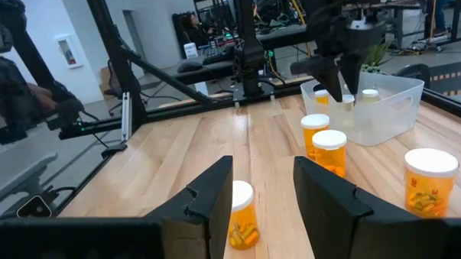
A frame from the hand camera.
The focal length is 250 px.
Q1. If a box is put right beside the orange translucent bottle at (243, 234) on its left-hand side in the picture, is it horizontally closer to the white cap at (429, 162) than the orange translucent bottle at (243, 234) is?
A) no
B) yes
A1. A) no

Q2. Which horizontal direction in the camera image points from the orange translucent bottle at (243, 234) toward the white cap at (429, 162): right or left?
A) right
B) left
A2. A) right

